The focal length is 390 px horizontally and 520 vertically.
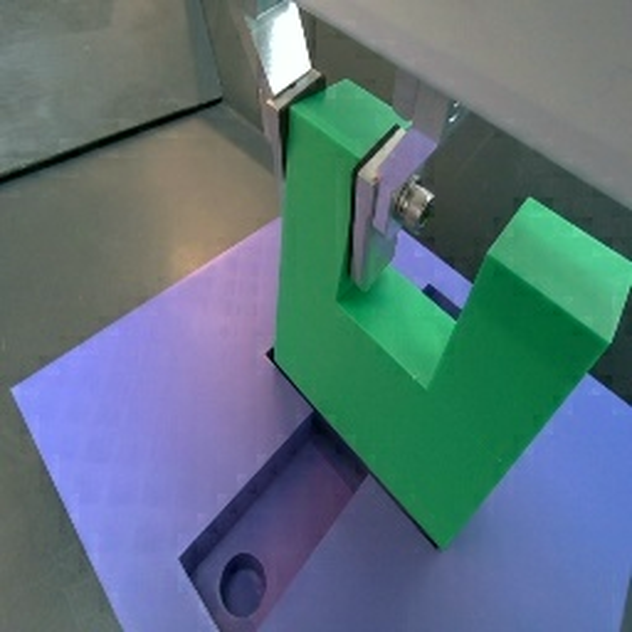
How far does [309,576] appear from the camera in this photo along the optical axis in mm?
144

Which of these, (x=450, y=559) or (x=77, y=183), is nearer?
(x=450, y=559)

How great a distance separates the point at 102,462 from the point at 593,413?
24.1 centimetres

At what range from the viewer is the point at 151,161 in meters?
0.38

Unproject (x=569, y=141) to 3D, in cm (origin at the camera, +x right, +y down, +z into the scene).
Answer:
(4.3, -2.2, 6.3)

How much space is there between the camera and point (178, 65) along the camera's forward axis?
1.432 feet

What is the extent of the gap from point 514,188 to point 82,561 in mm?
332

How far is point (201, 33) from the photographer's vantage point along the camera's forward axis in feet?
1.49

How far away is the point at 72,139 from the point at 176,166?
0.10 metres

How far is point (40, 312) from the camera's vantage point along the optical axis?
0.865 ft

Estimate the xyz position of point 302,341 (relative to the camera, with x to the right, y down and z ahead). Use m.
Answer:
(-0.003, 0.009, 0.169)

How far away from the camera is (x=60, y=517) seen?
195 millimetres

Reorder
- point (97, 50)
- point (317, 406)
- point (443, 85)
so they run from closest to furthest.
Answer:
point (443, 85) < point (317, 406) < point (97, 50)

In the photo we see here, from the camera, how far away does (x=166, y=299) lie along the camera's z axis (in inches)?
8.31

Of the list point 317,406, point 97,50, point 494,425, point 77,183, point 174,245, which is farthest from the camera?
point 97,50

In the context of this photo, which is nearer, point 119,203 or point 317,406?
point 317,406

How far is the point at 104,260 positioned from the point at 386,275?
0.779 feet

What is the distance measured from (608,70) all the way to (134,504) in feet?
0.55

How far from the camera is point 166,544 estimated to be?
143mm

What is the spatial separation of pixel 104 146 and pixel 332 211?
352mm

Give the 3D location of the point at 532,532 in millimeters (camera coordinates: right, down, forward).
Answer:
(95, 70, 163)

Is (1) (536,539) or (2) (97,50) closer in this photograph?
(1) (536,539)

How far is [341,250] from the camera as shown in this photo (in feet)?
0.43
